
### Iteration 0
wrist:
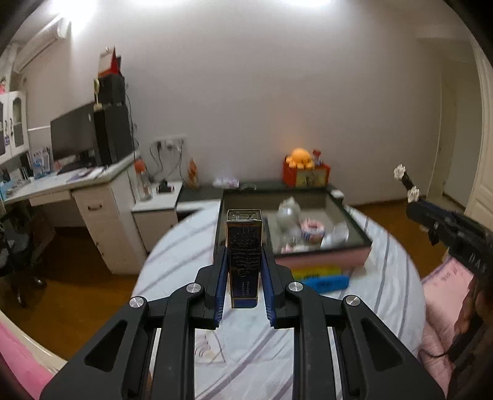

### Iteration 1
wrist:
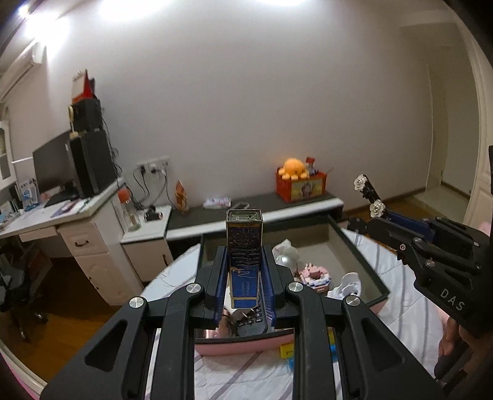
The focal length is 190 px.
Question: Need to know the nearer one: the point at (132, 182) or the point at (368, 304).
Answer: the point at (368, 304)

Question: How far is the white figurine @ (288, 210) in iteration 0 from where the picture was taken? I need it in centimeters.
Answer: 38.9 centimeters

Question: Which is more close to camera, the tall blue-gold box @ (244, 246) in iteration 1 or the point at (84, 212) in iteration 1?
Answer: the tall blue-gold box @ (244, 246) in iteration 1

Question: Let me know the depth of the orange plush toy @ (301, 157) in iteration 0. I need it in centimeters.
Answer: 124.2 centimeters

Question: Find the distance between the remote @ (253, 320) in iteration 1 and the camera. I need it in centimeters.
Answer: 22.6 centimeters

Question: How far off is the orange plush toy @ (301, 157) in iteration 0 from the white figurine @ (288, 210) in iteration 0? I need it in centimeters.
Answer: 96.6 centimeters

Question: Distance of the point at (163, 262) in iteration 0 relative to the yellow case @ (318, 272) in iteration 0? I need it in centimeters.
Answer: 27.3 centimeters

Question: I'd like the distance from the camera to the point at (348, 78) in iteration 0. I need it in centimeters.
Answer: 116.2 centimeters

